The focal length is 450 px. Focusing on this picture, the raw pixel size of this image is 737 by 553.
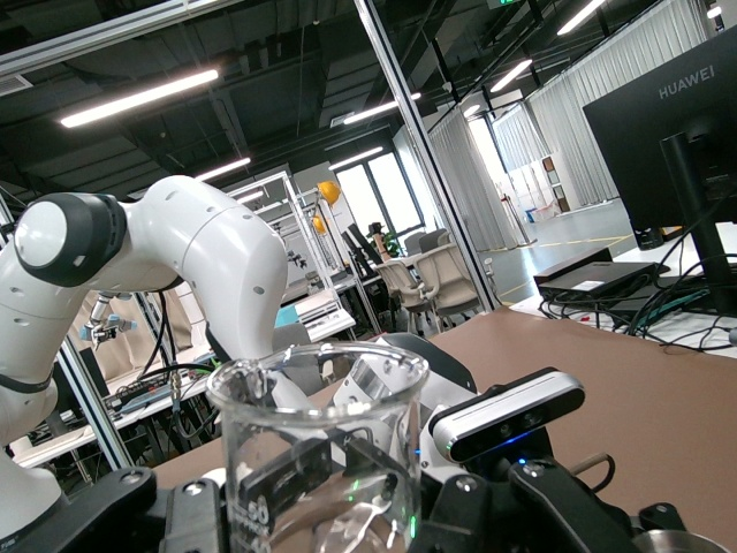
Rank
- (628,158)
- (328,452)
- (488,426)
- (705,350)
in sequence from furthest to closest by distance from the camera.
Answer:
(628,158) > (705,350) > (488,426) > (328,452)

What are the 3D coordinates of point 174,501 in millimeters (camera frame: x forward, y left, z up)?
(104, 46, -53)

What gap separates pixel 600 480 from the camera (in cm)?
51.2

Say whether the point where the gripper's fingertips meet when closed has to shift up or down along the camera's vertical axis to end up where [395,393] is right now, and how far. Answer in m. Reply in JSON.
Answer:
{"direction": "up", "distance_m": 0.035}

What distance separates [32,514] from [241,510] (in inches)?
26.88

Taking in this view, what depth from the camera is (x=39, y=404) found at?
21.98 inches

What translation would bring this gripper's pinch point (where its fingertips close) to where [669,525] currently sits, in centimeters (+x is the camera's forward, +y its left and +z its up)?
(5.2, -15.6, -6.1)

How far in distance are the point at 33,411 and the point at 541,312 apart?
1077 millimetres

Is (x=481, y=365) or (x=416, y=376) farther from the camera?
(x=481, y=365)

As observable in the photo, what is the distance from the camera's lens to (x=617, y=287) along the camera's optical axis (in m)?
1.032

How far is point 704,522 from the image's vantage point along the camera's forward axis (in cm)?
41.3

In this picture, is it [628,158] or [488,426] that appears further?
[628,158]

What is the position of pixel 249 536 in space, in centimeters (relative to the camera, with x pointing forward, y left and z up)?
(8.9, 2.4, -5.2)

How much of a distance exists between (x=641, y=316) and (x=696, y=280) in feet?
0.395

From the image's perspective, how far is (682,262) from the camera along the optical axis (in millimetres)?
1085

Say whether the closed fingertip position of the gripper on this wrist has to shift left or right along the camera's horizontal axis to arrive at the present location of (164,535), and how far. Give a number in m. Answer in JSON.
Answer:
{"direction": "left", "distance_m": 0.034}

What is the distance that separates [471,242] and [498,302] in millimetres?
205

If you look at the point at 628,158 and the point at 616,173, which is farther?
the point at 616,173

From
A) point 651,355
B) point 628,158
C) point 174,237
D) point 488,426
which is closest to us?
point 488,426

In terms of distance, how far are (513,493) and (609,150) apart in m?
1.110

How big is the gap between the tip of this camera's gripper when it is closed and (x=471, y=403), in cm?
13.0

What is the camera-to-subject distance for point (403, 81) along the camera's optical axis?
4.334 feet

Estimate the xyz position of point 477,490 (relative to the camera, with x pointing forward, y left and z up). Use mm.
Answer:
(108, -26, -51)

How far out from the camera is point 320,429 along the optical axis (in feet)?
0.289

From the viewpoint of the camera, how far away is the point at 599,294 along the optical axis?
1041 millimetres

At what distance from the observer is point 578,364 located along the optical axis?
32.06 inches

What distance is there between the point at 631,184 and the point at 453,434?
0.977 meters
